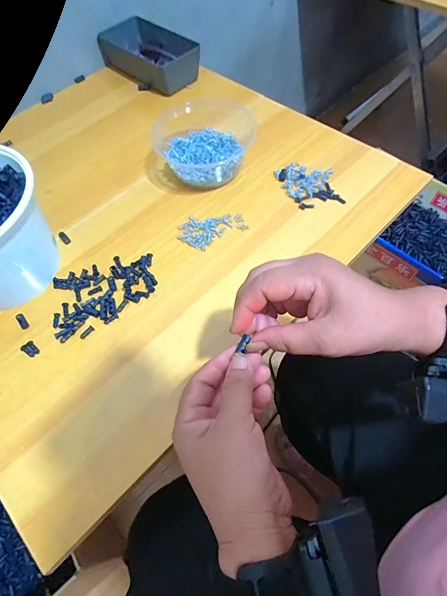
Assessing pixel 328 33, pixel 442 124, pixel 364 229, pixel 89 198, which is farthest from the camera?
pixel 442 124

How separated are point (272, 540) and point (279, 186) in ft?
1.32

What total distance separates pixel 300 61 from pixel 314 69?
6.3cm

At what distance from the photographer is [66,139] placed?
561 millimetres

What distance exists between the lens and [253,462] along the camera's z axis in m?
0.22

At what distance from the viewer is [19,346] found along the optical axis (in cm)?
38.3

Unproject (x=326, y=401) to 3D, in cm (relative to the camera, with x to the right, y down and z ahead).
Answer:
(11.7, 11.7, 40.4)

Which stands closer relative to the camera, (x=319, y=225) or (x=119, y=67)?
(x=319, y=225)

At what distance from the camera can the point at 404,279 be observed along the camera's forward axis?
84.8 cm

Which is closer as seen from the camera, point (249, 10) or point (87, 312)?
point (87, 312)

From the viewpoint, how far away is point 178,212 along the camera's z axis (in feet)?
1.53

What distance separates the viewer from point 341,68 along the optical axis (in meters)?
1.07

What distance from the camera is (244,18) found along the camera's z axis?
0.83 metres

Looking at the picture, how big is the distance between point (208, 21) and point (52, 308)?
0.72 metres

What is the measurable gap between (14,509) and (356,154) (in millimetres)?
572

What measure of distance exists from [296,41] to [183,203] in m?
0.84

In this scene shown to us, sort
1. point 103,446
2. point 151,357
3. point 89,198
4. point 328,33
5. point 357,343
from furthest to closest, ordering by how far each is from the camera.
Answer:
point 328,33 > point 89,198 > point 151,357 > point 103,446 > point 357,343

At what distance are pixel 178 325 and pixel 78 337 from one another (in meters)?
0.11

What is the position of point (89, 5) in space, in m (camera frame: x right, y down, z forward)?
(-0.218, -0.476, 0.582)

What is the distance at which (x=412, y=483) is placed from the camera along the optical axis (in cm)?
37.0

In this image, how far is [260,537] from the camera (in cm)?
20.1

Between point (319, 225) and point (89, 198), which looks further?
point (89, 198)

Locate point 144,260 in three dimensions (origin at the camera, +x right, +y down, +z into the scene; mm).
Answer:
(-94, -44, 426)
